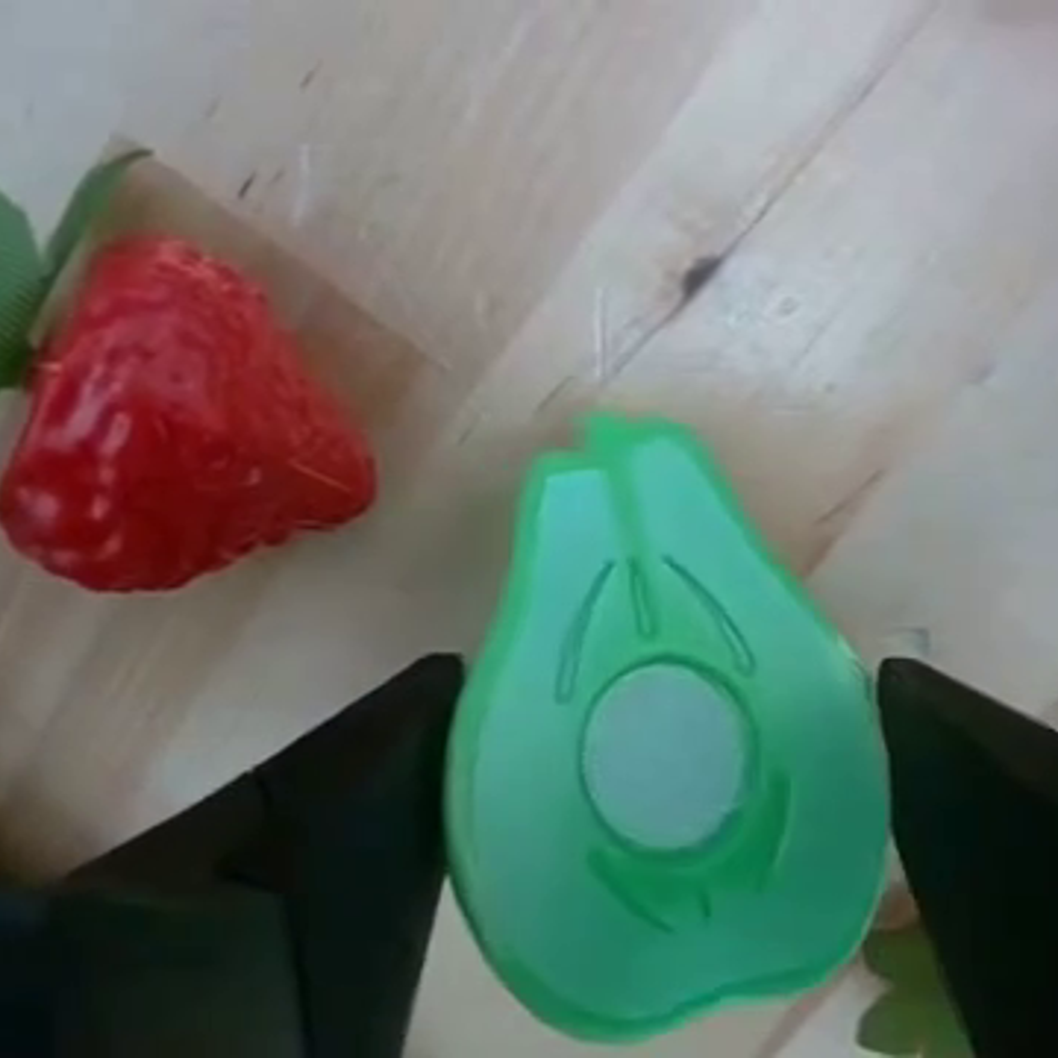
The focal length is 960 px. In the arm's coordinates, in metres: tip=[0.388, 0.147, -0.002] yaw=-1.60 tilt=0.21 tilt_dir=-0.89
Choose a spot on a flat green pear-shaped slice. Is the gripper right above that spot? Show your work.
Flat green pear-shaped slice: at (665, 733)
Where the gripper would land: (674, 696)
Offset right in the image ~ -0.006 m
Offset up in the image ~ 0.006 m (measured parallel to the ground, though from here the point appears below the landing spot)
Image right, in the arm's axes = (cos(yaw), sin(yaw)) = (cos(-1.60), sin(-1.60)) = (-0.029, -1.000)
Image up, in the arm's axes = (-sin(yaw), cos(yaw)) = (1.000, -0.029)
Move = offset right * image right + offset up * image up = -0.006 * (-0.029, -1.000) + 0.006 * (1.000, -0.029) = (0.006, 0.006) m
Goal = tip + move = (0.388, 0.147) + (0.006, 0.006) = (0.394, 0.153) m
Distance to move = sqrt(0.006**2 + 0.006**2) = 0.008 m
Lined up (within 0.02 m)? 0.008 < 0.02, so yes
